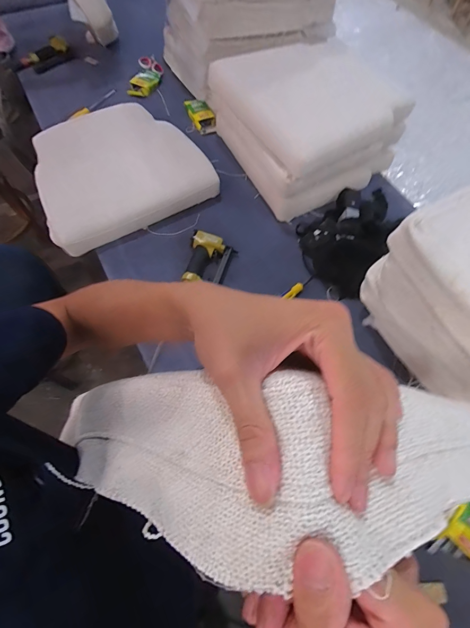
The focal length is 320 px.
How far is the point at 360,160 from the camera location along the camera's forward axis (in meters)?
1.007

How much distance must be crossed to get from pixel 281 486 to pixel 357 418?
47 mm

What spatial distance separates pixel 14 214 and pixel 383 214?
223.4cm

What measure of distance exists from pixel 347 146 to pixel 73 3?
1196 mm

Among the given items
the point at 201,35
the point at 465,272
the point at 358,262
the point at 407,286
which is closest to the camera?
the point at 465,272

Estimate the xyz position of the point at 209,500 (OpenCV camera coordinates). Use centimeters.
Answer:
(-1.4, 9.8, 16.9)

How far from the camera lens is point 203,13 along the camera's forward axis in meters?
0.975

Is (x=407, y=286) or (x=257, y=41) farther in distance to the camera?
(x=257, y=41)

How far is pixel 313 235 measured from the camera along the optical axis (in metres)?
0.976

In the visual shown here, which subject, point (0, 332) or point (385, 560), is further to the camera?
point (0, 332)

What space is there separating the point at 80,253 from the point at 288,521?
991 mm

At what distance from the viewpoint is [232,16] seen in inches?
39.78

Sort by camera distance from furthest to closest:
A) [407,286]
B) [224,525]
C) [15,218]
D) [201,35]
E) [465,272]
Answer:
[15,218]
[201,35]
[407,286]
[465,272]
[224,525]

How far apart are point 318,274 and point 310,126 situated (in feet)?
1.448

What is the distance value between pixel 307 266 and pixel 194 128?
0.735 metres

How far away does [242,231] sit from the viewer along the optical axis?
3.513 feet

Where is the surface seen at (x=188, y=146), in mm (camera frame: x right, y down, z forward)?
(-159, -570, 1099)

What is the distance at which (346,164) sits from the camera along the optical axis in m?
0.975

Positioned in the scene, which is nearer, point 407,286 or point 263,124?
point 407,286

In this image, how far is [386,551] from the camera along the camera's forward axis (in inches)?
5.88

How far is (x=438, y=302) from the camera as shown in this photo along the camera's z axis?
615 millimetres

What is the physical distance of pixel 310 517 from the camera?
14.1cm

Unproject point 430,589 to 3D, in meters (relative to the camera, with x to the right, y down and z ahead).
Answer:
(0.388, 0.546, 0.639)
